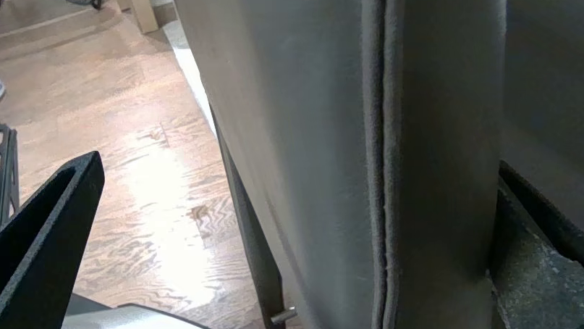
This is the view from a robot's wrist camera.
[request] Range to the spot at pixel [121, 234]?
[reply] 100.8 centimetres
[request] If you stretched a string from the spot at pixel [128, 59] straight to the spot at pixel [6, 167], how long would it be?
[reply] 114.9 centimetres
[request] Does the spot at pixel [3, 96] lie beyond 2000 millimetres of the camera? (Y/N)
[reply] N
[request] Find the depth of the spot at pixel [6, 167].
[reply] 52.2 centimetres
